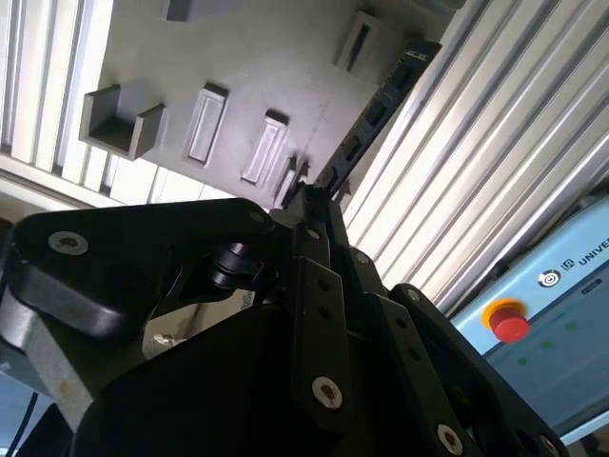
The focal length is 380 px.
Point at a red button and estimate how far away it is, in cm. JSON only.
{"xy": [510, 326], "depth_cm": 31.1}
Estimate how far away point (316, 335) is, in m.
0.074
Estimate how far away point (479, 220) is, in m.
0.323
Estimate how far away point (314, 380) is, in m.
0.063
